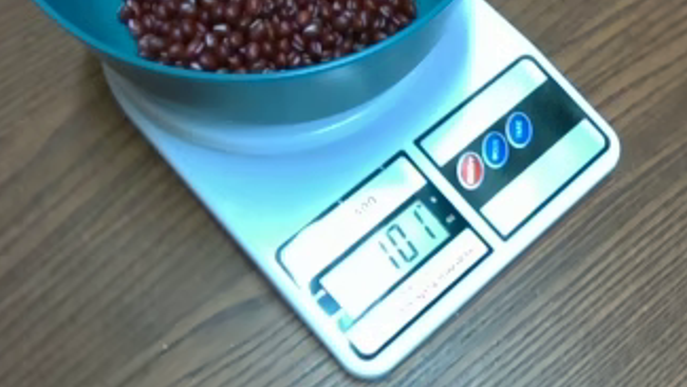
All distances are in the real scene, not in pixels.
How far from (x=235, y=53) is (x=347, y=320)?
0.109 metres

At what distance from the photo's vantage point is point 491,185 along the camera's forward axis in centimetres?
27.8

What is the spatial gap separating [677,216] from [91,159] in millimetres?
256

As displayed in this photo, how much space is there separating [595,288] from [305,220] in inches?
4.84

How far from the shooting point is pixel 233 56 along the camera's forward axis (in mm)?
268

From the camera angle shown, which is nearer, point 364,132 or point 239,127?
point 239,127

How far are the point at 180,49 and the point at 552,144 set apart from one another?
0.502ft

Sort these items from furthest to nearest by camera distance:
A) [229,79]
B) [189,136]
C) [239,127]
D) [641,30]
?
1. [641,30]
2. [189,136]
3. [239,127]
4. [229,79]

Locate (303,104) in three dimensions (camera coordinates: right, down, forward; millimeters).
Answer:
(-12, -29, 230)

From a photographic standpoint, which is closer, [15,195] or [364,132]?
[364,132]

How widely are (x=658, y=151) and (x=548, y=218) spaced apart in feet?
0.233

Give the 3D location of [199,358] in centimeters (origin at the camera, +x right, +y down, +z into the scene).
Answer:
(-5.5, 6.5, 27.4)

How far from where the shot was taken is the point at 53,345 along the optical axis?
28.0 centimetres

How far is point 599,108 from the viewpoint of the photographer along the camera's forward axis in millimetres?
309

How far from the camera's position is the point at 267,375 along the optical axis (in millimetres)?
270

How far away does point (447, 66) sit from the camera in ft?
0.965

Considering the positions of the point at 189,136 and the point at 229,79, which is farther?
the point at 189,136

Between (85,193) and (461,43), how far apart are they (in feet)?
0.565

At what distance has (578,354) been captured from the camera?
0.266 meters

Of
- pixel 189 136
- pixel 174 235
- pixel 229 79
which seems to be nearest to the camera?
pixel 229 79

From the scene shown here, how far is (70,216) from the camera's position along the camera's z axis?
301 millimetres

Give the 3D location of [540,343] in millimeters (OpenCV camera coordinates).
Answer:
(80, 61, 268)

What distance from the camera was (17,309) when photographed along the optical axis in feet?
0.941
